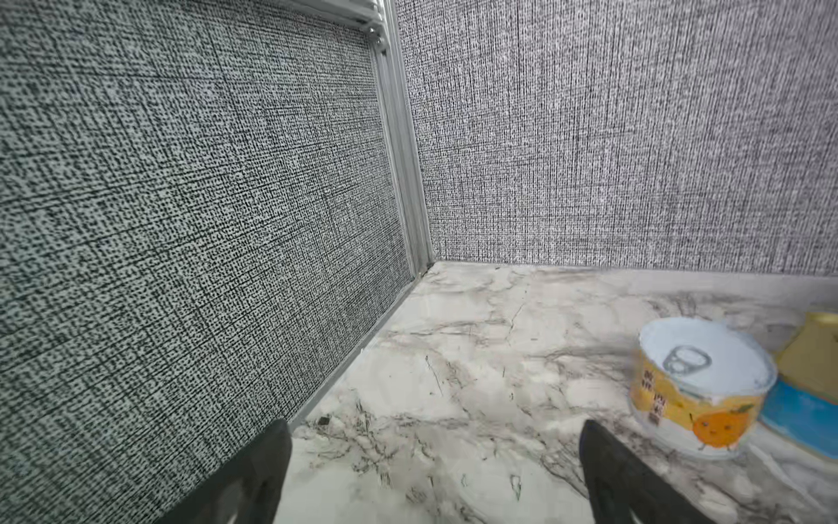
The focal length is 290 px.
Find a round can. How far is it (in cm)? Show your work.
Position in the image: (702, 391)
Opposite edges: (671, 448), (720, 322)
Span in pixels = √((720 - 671)² + (448 - 322)²) = 135 px
Actual span ≈ 9.5 cm
Depth = focal length · actual span / span in pixels = 290 · 9.5 / 135 = 20.4 cm
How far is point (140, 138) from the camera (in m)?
0.242
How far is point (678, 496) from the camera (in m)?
0.061
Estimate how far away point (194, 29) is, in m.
0.272
